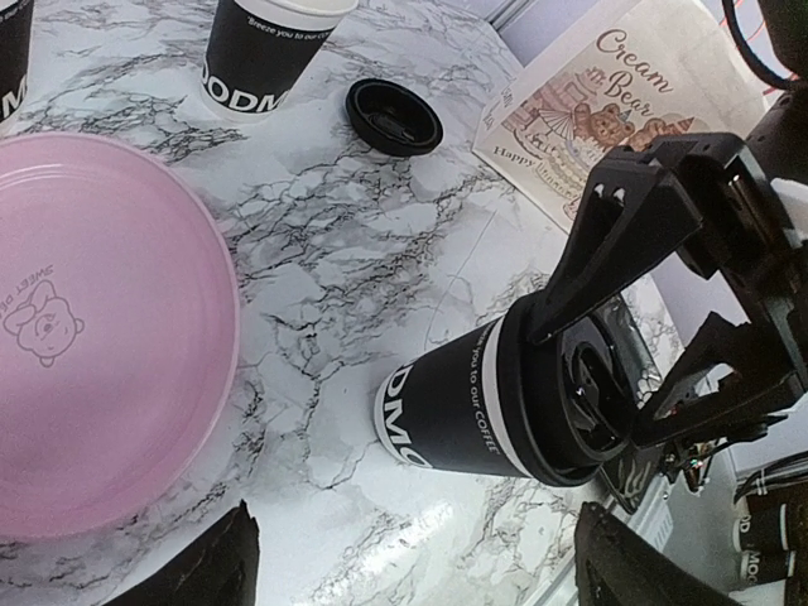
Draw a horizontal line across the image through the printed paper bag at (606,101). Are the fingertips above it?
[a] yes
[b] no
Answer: [b] no
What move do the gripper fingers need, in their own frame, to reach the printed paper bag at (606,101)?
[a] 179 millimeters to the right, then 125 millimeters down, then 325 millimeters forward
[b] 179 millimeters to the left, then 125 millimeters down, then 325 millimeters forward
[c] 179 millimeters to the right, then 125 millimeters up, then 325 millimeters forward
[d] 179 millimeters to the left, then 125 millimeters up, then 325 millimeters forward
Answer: [c] 179 millimeters to the right, then 125 millimeters up, then 325 millimeters forward
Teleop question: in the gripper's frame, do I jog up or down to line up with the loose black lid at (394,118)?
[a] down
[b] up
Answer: [b] up
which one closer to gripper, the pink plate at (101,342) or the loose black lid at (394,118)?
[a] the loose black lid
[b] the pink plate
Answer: [b] the pink plate
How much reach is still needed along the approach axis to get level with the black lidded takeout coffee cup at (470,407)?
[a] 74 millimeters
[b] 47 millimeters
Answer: [a] 74 millimeters
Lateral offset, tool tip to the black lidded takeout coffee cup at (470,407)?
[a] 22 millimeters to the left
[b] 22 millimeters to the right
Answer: [b] 22 millimeters to the right
